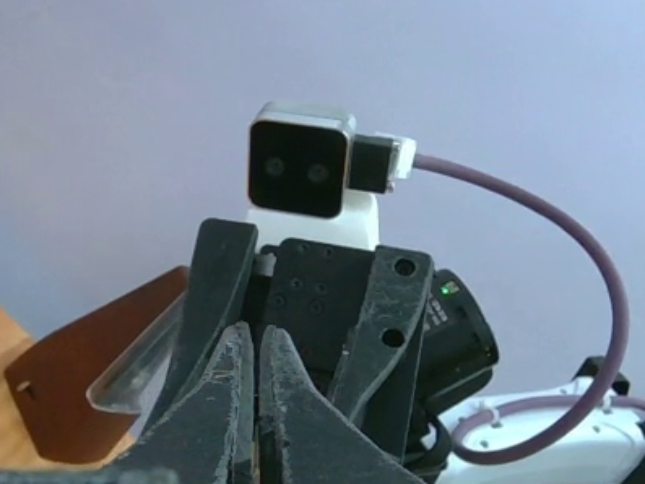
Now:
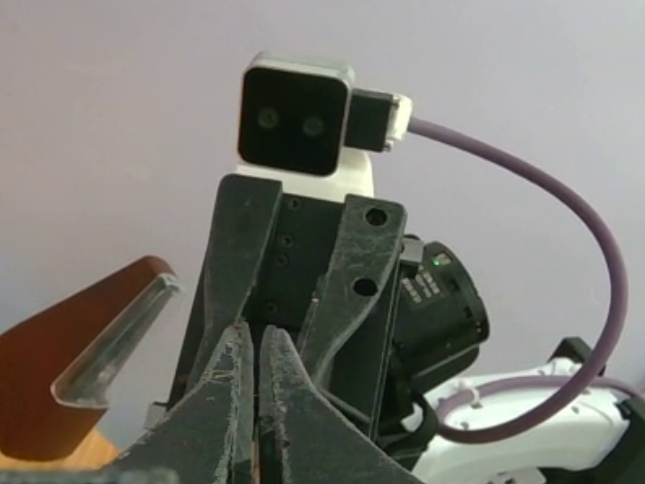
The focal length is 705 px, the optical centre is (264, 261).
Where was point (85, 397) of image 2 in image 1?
[119, 402]
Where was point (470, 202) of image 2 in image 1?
[499, 214]
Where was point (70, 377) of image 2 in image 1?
[105, 383]
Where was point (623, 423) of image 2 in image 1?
out of view
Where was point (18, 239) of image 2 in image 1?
[56, 248]
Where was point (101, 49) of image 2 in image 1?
[137, 65]
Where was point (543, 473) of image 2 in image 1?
out of view
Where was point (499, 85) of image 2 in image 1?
[529, 98]
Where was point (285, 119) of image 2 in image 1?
moved
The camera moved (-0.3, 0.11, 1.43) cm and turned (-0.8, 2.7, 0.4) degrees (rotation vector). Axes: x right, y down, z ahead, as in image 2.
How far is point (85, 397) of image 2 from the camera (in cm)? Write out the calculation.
In image 1: (119, 402)
Lens distortion: small
Without the rotation = (119, 402) rotated by (0.8, -2.7, -0.4) degrees = (85, 394)
Disparity in y = 394 - 397 = -3 px, too small to triangulate
Depth by eye ≈ 62.1 cm
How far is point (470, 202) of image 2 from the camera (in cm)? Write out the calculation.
In image 1: (499, 214)
Lens distortion: small
Without the rotation = (499, 214) rotated by (0.8, -2.7, -0.4) degrees = (462, 203)
Disparity in x = 462 - 470 = -8 px, too small to triangulate
Depth by eye ≈ 74.7 cm
